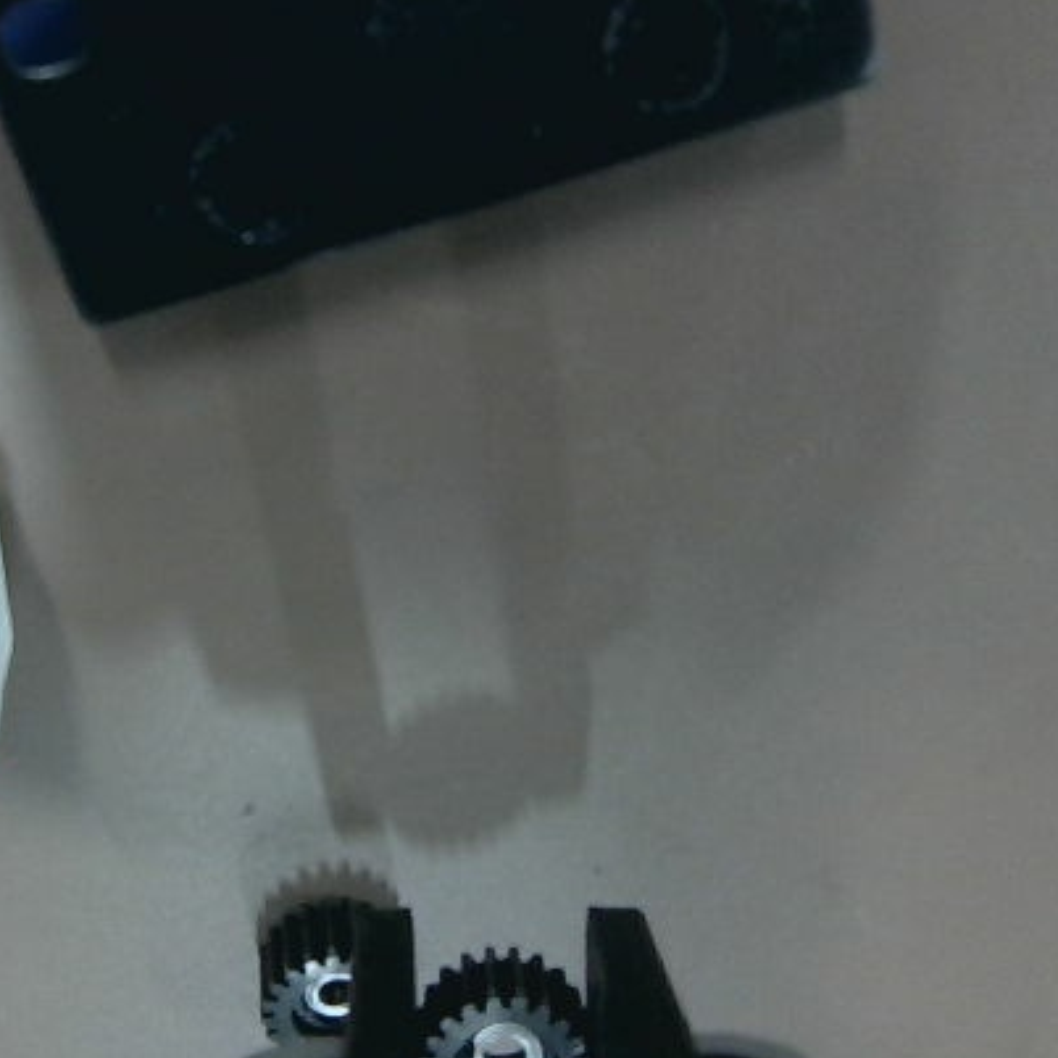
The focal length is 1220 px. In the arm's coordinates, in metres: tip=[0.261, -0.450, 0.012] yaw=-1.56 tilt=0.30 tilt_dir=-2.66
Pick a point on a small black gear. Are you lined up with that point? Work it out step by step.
Small black gear: at (306, 948)
Where the gripper would land: (499, 984)
Offset right in the picture ≈ -0.024 m
Offset up in the picture ≈ -0.002 m
Picture right, in the arm's axes = (cos(yaw), sin(yaw)) = (cos(-1.56), sin(-1.56)) = (0.011, -1.000)
Picture up, in the arm's axes = (-sin(yaw), cos(yaw)) = (1.000, 0.011)
Move = offset right × picture right + offset up × picture up = -0.024 × (0.011, -1.000) + (-0.002) × (1.000, 0.011) = (-0.002, 0.024) m
New position = tip + move = (0.261, -0.450) + (-0.002, 0.024) = (0.259, -0.426) m
Length of the move = √((-0.002)² + 0.024²) = 0.024 m
Lined up (within 0.02 m)? 0.024 ≥ 0.02, so no
